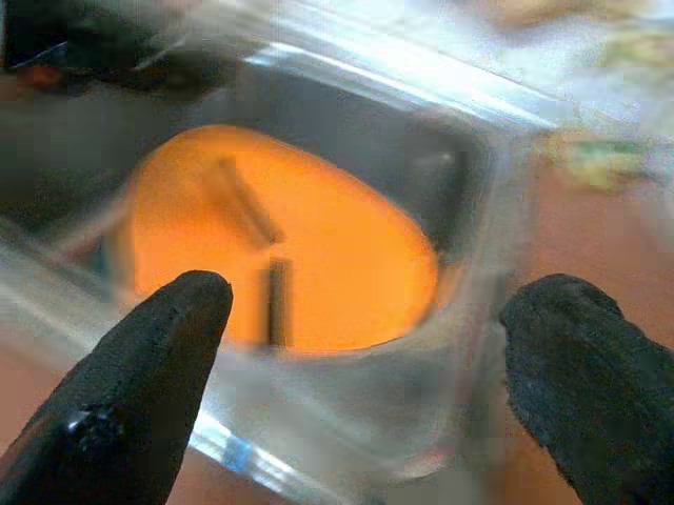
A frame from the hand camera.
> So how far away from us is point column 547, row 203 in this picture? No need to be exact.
About 35 cm.
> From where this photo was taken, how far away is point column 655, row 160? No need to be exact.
About 42 cm.
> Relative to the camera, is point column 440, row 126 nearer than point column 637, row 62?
no
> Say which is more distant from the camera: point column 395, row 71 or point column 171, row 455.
Point column 395, row 71, it's more distant.
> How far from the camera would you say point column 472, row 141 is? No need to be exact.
Estimated at 41 cm.
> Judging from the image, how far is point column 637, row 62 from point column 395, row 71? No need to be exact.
About 24 cm.
